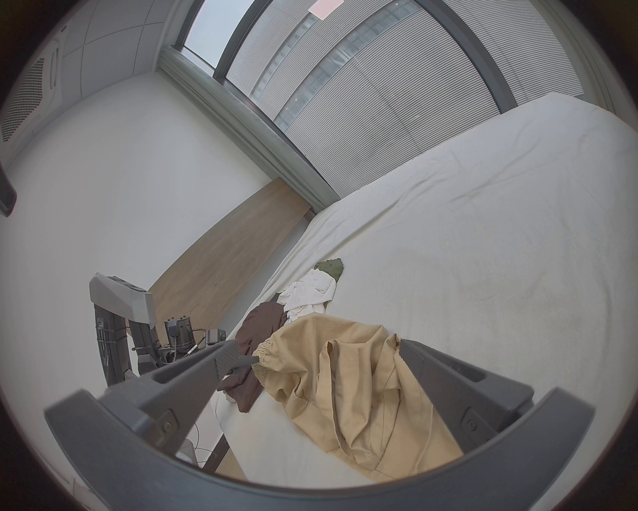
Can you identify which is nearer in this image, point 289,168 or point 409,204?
point 409,204

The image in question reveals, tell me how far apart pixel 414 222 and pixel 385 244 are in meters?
0.102

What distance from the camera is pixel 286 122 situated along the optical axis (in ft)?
3.833

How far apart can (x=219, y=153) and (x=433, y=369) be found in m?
1.642

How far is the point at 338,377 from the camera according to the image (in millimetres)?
233

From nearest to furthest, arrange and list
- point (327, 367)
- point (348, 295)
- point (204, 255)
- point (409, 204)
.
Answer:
point (327, 367) → point (348, 295) → point (409, 204) → point (204, 255)

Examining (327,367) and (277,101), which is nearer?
(327,367)

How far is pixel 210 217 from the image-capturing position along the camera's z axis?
3.313ft

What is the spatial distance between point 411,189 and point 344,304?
1.667 feet

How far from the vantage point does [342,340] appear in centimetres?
28.4

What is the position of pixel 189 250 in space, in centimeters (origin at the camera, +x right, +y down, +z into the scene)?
(-72.7, -3.1, 82.9)

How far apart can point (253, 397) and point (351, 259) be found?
48.6 centimetres

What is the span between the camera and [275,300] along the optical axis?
0.670 metres

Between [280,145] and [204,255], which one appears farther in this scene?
[280,145]

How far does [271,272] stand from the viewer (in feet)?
3.699

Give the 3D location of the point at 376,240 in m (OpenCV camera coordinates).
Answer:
(0.180, -0.049, 0.521)

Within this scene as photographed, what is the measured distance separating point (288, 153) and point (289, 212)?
0.455 metres

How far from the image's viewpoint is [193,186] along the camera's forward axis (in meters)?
0.967

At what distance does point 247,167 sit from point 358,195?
0.966 m

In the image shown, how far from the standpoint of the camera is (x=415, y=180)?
61.7 centimetres

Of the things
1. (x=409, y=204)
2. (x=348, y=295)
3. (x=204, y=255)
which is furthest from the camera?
(x=204, y=255)

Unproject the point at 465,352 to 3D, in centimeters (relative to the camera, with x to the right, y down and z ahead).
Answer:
(19.0, 12.5, 16.3)

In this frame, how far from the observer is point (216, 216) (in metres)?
1.041
